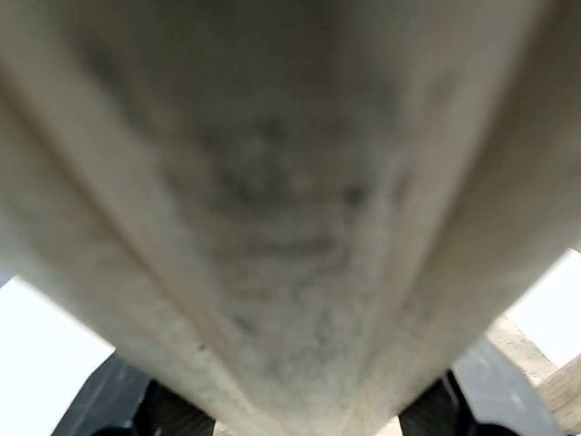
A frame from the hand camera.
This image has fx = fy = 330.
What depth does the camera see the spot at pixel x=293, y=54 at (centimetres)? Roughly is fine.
3 cm
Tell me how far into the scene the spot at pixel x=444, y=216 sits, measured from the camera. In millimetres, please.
40 mm
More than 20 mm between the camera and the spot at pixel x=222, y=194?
Yes
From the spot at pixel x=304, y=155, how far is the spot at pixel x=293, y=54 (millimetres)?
9 mm
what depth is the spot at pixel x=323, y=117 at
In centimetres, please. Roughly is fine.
3 cm
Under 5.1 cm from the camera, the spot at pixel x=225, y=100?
Yes
